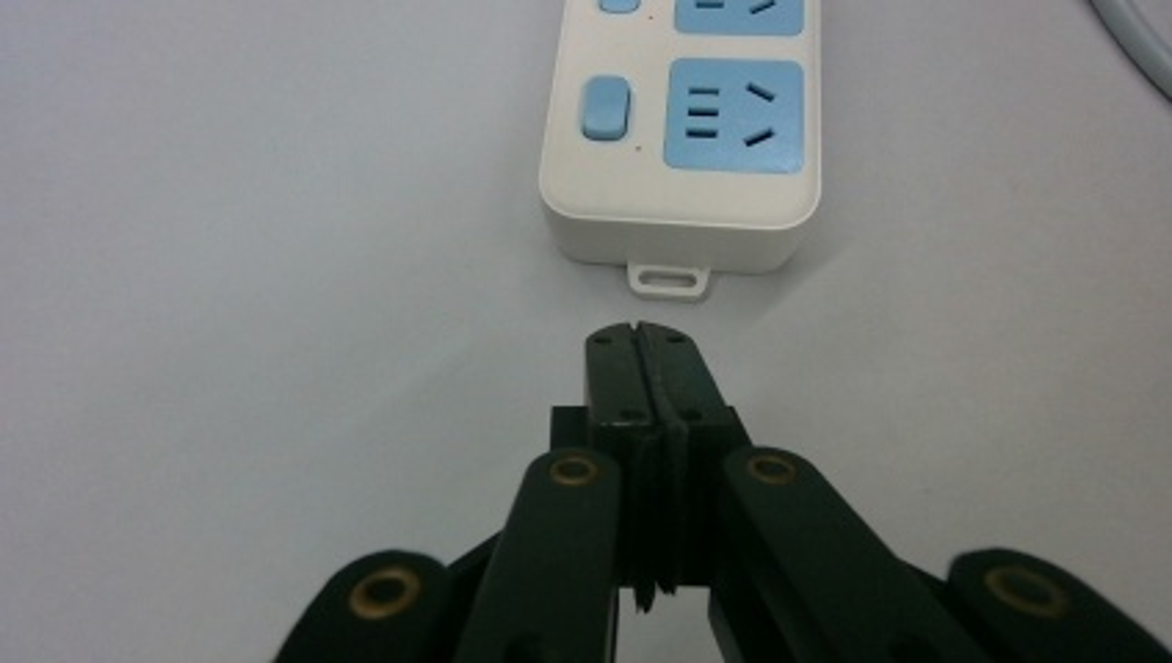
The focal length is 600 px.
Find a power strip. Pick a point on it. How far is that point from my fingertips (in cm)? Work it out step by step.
Where the fingertips would meet: pixel (637, 371), depth ≈ 11.4 cm
Power strip: pixel (681, 150), depth ≈ 15.3 cm
Ahead = object depth − fingertip depth = 15.3 − 11.4 = 3.9 cm
Right of the fingertips ≈ 1.5 cm
Down from the fingertips ≈ -5.4 cm
Total distance = √(ahead² + right² + down²) = √(3.9² + 1.5² + (-5.4)²) = 6.8 cm
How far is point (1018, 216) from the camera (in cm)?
17.2
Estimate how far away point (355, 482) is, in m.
0.16
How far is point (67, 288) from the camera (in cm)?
19.2
